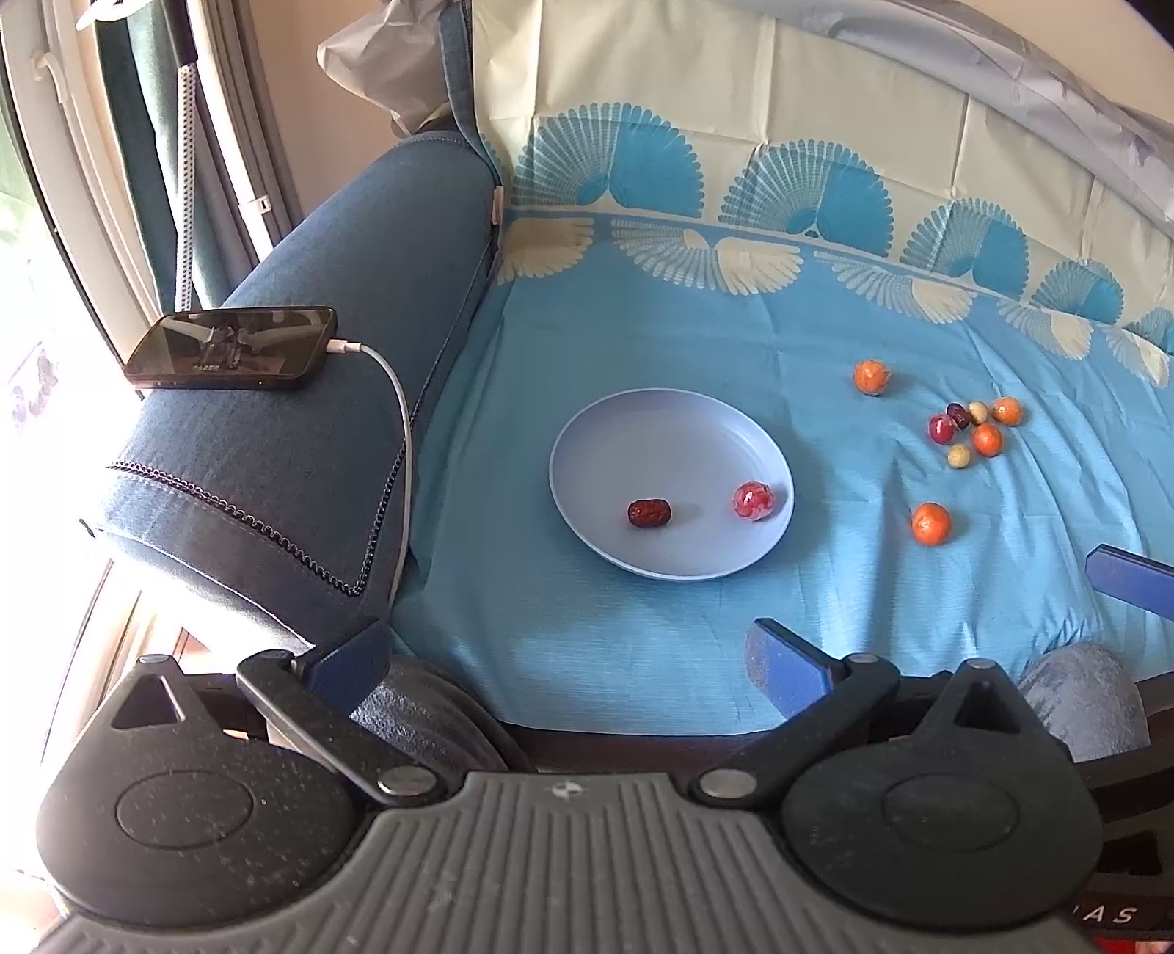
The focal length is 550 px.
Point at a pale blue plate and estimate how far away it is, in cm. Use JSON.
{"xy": [661, 434], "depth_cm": 46.6}
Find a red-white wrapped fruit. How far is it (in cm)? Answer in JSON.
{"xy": [750, 501], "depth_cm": 39.7}
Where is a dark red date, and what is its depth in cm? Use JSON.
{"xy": [648, 512], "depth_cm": 40.1}
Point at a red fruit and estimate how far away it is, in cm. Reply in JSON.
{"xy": [940, 428], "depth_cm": 45.9}
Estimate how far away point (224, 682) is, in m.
0.084
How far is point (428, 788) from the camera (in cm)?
5.9
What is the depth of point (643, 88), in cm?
55.8
